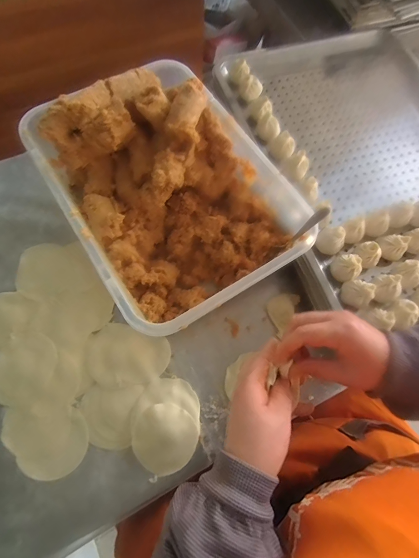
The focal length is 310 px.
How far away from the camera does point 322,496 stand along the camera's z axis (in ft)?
0.82

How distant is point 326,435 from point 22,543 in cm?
38.5

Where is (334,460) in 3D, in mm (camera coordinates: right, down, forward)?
(137, 199, 336)

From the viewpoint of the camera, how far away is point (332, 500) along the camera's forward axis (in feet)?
0.78

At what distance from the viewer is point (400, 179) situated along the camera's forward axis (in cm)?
52.8

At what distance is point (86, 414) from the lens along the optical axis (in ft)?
1.37

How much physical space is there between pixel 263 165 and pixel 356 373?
297mm

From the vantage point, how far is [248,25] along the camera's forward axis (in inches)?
59.81

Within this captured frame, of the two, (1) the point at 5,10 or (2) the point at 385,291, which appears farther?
(1) the point at 5,10

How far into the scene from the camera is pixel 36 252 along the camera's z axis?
19.43 inches

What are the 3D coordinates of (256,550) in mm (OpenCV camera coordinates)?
(33, 192, 217)

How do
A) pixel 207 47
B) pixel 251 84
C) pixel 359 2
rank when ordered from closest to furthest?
pixel 251 84 → pixel 359 2 → pixel 207 47

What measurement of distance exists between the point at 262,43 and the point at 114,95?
1.52 m

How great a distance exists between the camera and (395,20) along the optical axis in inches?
25.95

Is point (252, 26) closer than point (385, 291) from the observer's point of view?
No

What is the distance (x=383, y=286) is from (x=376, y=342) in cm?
15.4

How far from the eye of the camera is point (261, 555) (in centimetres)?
21.8

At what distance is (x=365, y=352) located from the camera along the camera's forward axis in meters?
0.29

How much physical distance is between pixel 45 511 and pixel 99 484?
0.07 meters

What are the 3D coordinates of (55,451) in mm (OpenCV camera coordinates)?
(-199, 223, 398)

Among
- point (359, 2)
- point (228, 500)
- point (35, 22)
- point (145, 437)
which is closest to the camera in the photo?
point (228, 500)

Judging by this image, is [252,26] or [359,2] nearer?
[359,2]

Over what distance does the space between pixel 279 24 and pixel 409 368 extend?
0.81 meters
